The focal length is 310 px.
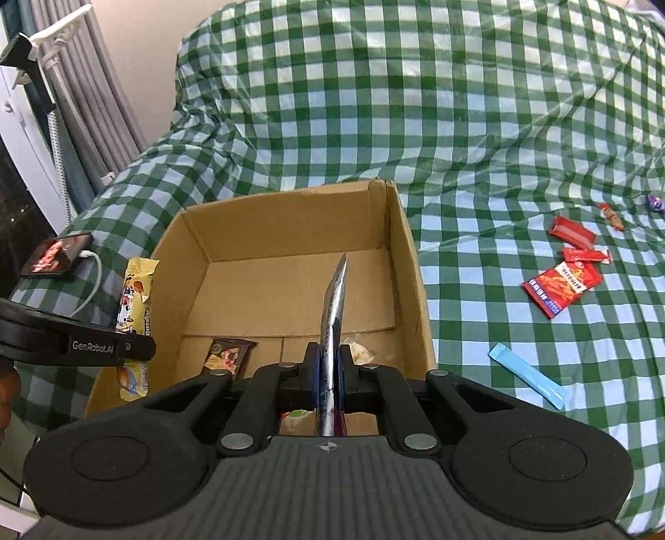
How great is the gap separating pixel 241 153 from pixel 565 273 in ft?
2.022

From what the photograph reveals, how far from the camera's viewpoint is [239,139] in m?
0.578

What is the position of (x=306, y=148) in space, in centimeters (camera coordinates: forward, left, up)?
(58.4, 4.5, 25.9)

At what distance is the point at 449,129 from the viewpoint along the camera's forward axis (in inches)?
19.10

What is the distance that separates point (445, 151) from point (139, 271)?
492 mm

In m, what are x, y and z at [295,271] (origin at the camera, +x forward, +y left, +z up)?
(0.413, 0.046, 0.010)

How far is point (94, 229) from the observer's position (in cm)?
36.1

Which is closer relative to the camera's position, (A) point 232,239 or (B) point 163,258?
(B) point 163,258

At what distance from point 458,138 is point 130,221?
55.8 centimetres

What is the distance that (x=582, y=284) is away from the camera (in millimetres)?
329

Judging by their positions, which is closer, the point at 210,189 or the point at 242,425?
the point at 242,425

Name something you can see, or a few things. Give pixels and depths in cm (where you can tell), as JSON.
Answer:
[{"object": "green checked cloth", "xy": [416, 104], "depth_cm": 48.8}, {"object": "purple sweet", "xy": [655, 202]}, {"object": "light blue stick sachet", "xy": [526, 376], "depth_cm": 27.6}, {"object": "dark chocolate bar", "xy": [227, 357], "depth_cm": 31.8}, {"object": "small orange sweet", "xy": [611, 216]}, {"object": "silver packet", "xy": [335, 308], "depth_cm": 14.3}]

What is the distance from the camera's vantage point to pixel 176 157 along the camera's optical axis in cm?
50.1

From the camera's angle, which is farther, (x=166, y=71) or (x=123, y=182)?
(x=166, y=71)

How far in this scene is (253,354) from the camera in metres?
0.336

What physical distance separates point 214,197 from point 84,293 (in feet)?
1.063

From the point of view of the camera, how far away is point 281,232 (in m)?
0.406

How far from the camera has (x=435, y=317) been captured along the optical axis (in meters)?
0.359
